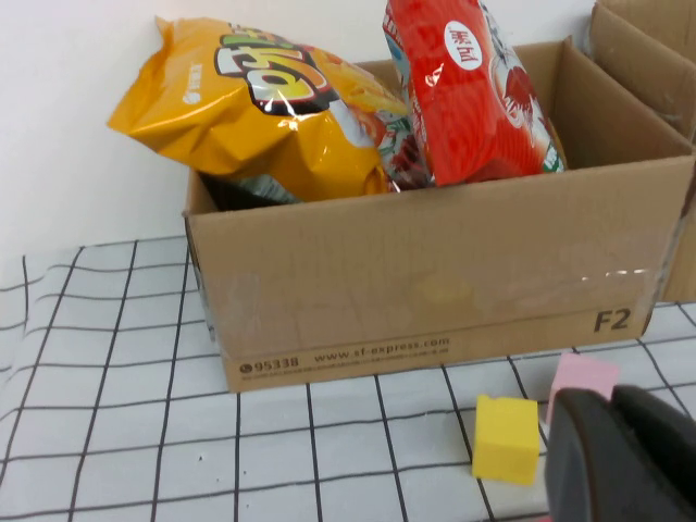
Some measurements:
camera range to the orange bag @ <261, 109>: 17 in.
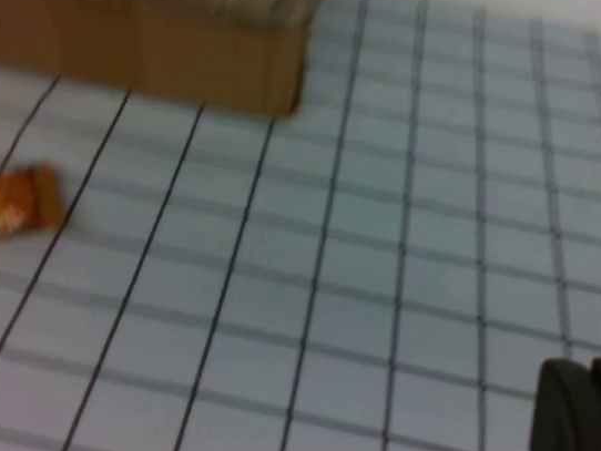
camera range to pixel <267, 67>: 16 in.
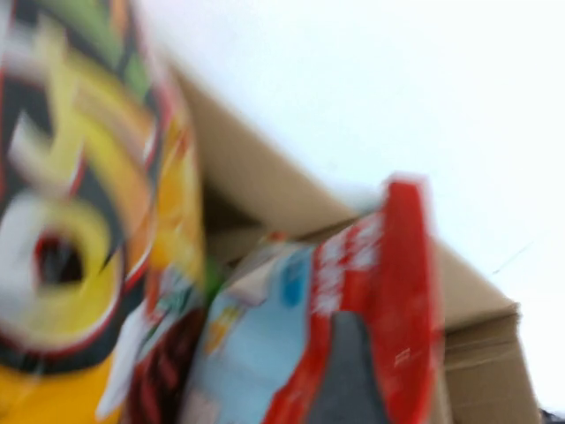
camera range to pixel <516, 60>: 14 in.
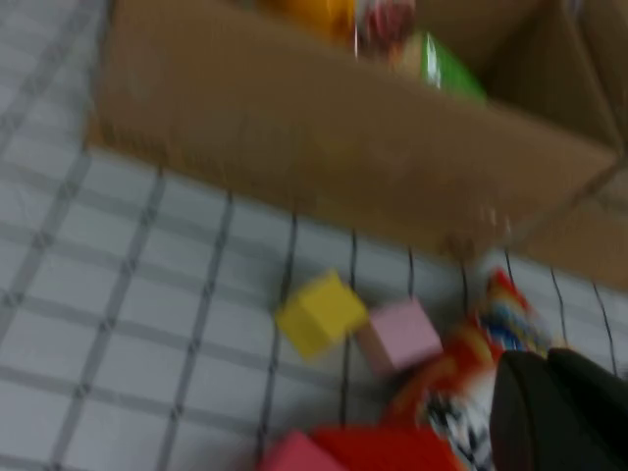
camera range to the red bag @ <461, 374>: 14 in.
